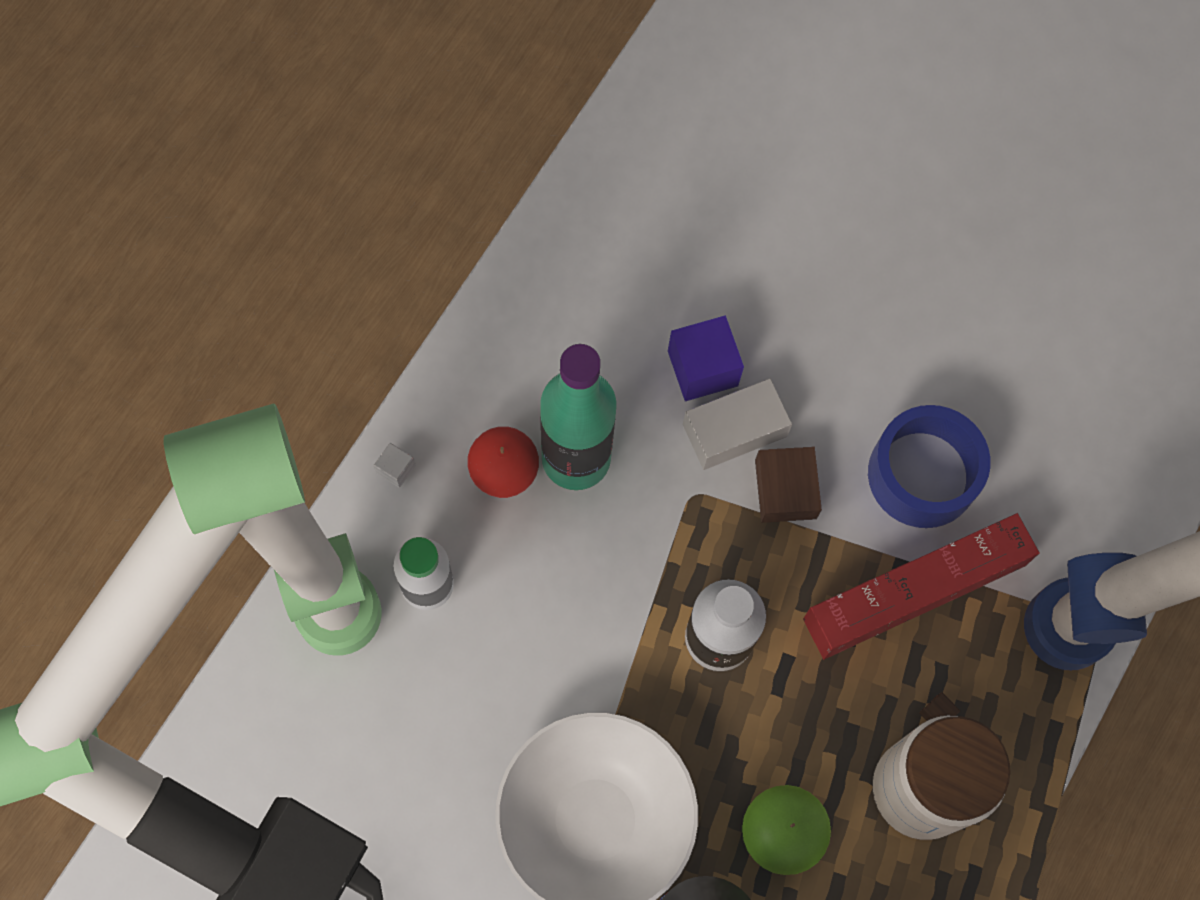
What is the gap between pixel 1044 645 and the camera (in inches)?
55.57

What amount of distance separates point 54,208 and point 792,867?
159.2cm

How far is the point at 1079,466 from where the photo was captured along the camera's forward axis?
1493 mm

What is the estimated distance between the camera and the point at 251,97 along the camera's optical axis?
2508mm

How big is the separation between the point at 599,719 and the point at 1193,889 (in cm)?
117.7

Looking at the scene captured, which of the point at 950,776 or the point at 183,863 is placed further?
the point at 950,776

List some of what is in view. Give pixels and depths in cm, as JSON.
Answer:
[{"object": "jar", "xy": [941, 778], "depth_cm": 127.0}]

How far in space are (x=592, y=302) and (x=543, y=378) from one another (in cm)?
8.4

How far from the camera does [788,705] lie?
1.423 metres

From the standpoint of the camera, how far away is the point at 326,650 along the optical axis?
4.608 ft

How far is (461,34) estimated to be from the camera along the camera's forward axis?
8.363ft

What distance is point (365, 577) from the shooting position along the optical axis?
1414 millimetres

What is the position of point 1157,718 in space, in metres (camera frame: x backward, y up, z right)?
(-2.265, -0.353, 0.734)

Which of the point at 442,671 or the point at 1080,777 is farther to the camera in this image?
the point at 1080,777

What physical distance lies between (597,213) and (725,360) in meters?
0.198

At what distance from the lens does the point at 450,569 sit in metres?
1.401

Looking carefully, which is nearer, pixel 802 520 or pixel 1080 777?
pixel 802 520

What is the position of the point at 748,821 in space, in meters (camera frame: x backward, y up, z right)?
(-1.349, -0.291, 0.116)
